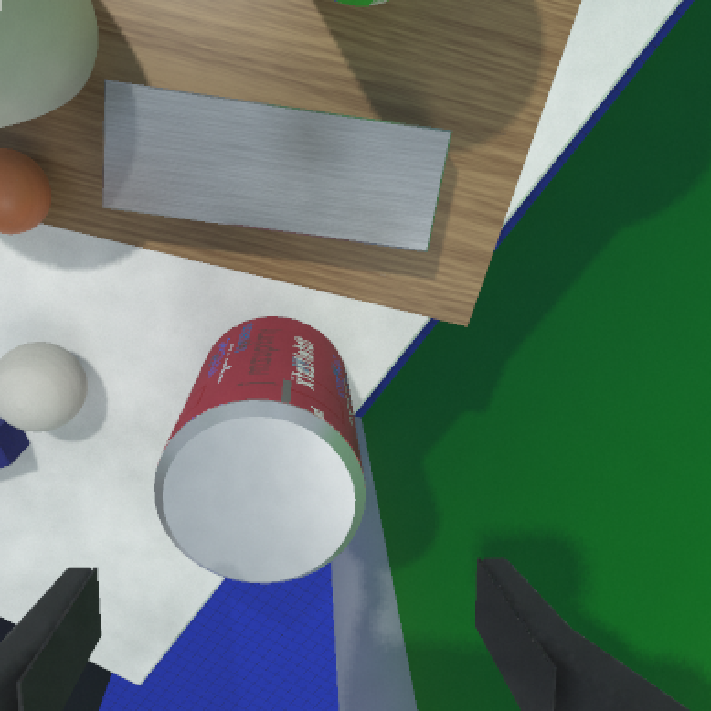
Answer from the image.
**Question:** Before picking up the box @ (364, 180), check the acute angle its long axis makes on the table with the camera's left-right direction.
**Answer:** 9°

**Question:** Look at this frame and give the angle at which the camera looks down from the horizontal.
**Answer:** 70°

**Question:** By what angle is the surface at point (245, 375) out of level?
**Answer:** 90°

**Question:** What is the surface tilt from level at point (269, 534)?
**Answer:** 0°

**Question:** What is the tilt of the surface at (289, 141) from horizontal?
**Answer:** 0°

